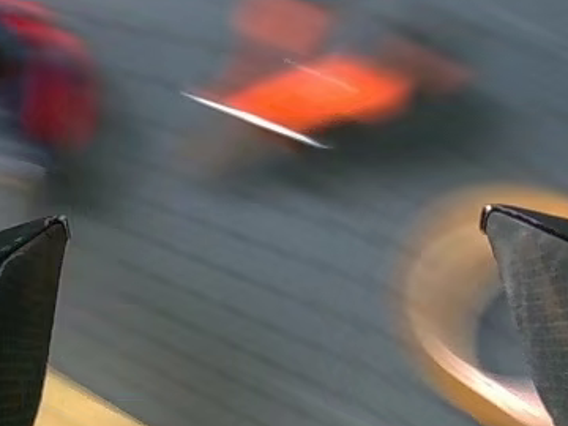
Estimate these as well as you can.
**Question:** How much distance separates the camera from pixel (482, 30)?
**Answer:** 227 millimeters

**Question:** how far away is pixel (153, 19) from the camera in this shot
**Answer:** 280 millimeters

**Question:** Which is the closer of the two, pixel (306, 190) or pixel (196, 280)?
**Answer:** pixel (306, 190)

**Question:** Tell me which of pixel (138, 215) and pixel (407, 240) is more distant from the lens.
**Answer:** pixel (138, 215)

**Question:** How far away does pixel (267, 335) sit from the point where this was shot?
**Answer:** 338 millimeters

